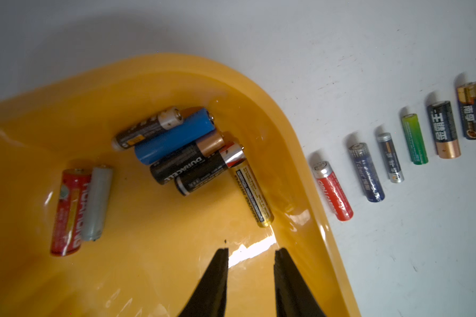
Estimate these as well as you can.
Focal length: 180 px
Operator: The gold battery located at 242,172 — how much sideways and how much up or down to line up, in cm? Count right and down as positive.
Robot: -0.8, -2.2
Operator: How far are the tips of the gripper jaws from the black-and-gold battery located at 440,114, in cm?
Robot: 19.5
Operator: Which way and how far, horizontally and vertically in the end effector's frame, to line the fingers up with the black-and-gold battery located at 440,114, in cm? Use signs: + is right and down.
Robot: 16.5, -4.6
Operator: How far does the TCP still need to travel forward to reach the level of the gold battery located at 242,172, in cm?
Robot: 4.3
